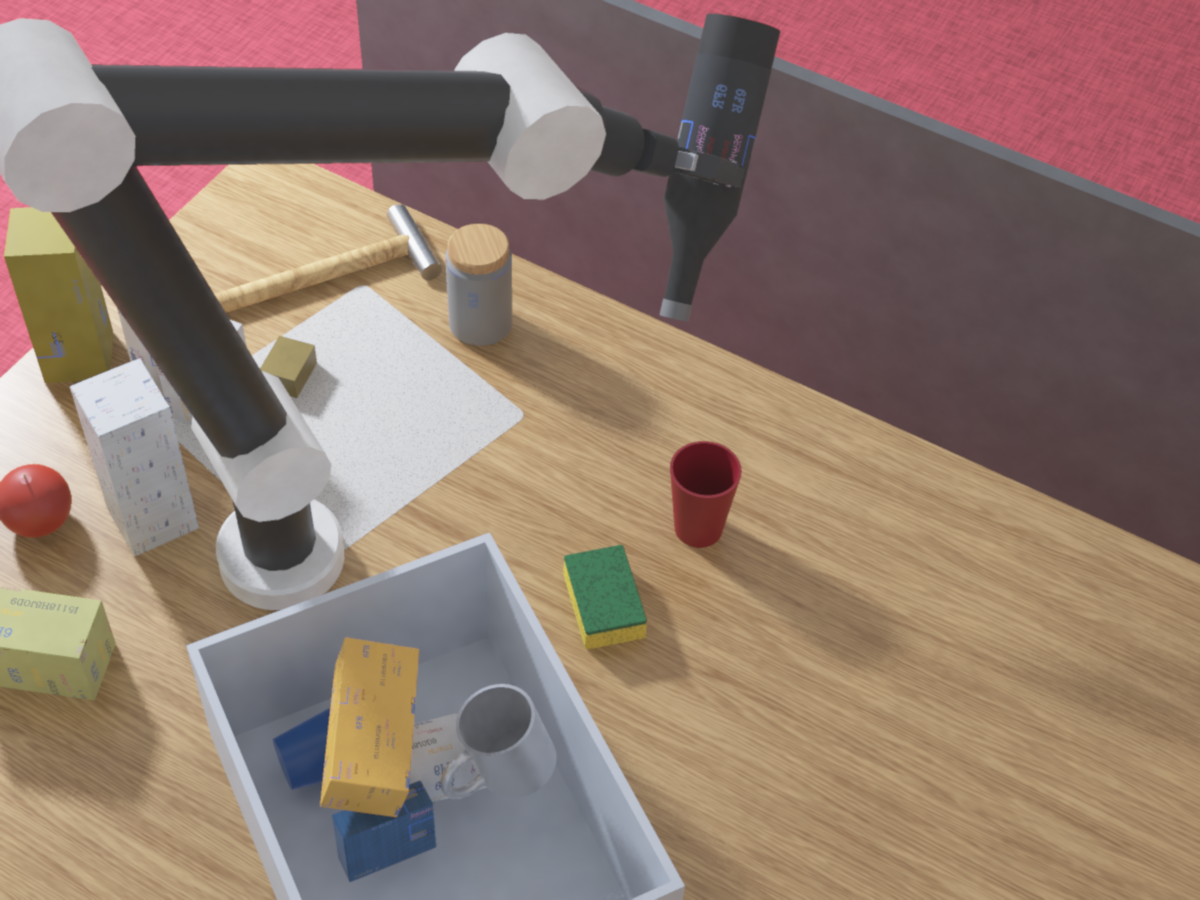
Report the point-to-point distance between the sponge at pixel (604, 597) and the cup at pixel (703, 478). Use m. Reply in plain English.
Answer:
Looks like 0.2 m.
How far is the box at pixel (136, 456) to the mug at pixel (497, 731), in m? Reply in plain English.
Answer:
0.5 m or so.
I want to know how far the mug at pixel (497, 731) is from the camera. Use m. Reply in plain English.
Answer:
Close to 1.7 m.
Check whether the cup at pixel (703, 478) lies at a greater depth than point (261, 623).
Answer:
Yes
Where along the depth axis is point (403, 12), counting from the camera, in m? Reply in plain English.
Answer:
Approximately 2.4 m.
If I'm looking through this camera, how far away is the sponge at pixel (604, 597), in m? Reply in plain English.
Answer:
Looks like 1.9 m.
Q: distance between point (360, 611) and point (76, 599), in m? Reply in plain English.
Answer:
I get 0.3 m.
